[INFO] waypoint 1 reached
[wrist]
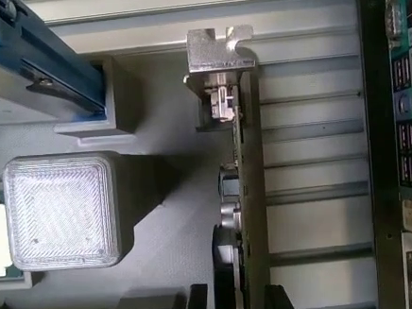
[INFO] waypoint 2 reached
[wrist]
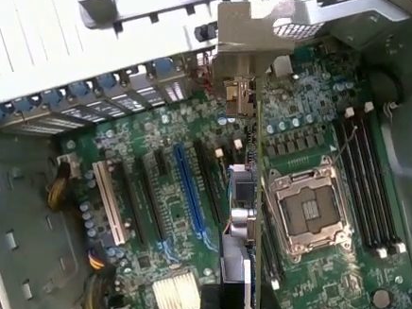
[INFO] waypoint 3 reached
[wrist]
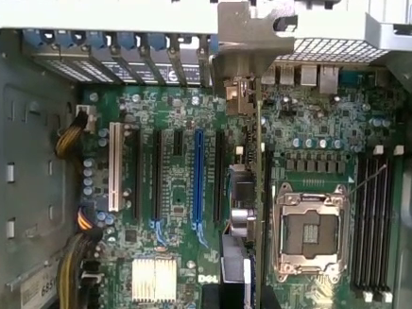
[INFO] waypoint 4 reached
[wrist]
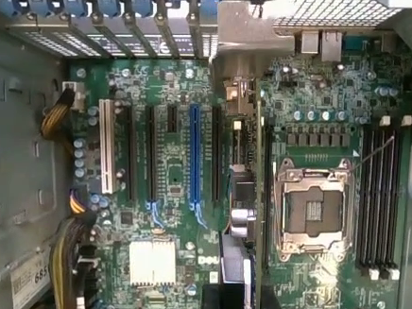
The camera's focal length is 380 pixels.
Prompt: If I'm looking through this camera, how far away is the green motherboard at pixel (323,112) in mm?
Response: 346 mm

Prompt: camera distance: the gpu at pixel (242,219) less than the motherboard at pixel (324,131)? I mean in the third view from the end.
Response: Yes

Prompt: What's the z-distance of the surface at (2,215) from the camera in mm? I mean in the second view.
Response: 265 mm

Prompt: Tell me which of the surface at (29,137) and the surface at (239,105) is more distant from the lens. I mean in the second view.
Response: The surface at (29,137)

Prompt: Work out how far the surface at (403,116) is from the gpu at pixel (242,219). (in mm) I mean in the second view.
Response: 261 mm

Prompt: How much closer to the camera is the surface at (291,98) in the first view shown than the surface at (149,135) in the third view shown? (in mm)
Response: 139 mm

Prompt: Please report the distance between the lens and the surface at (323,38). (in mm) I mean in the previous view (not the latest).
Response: 222 mm

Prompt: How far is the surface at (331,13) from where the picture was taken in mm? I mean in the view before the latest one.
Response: 220 mm

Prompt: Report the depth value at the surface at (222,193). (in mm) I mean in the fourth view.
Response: 355 mm

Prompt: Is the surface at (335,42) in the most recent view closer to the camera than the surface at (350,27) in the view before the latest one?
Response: No

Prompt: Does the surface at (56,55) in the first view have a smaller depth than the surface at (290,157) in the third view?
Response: Yes

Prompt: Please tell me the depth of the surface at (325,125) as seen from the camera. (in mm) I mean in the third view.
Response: 371 mm

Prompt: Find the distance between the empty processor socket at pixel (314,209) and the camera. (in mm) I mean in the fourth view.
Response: 357 mm

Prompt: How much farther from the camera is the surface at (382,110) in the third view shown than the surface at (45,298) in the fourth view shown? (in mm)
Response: 56 mm

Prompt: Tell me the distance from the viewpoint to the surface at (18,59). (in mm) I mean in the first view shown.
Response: 111 mm

